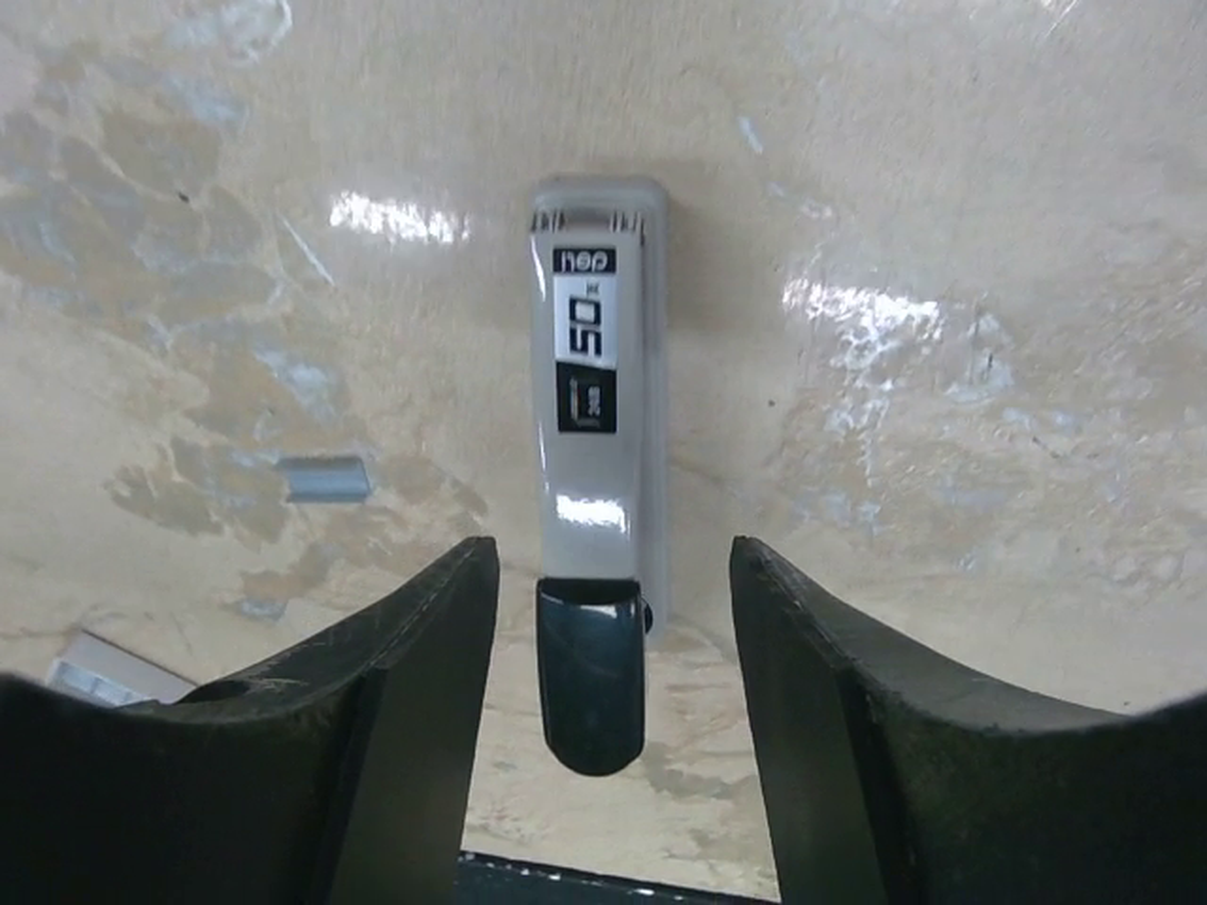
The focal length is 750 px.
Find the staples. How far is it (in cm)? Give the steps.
Pixel: (325, 477)
Endpoints: (287, 478), (368, 478)
Size in pixels = 368 - 287 = 81 px
True size ≈ 2.7 cm
Depth = focal length × true size / size in pixels = 750 × 2.7 / 81 = 25.0 cm
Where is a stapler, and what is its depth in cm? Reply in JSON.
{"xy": [598, 417], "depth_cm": 16.0}
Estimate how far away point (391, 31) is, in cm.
16.1
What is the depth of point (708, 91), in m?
0.16
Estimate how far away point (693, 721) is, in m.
0.28
